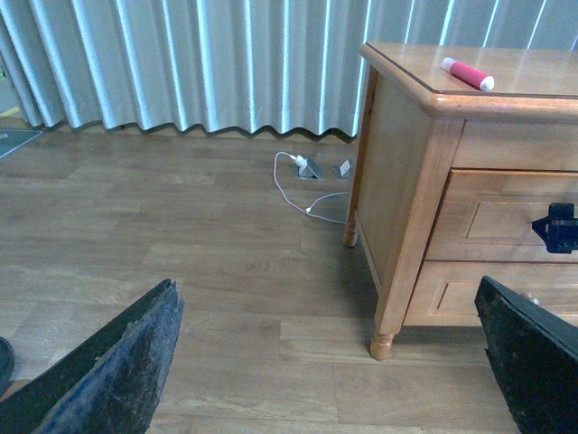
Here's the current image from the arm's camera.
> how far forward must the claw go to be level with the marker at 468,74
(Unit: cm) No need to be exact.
approximately 39cm
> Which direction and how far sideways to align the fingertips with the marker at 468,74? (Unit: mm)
right by 210mm
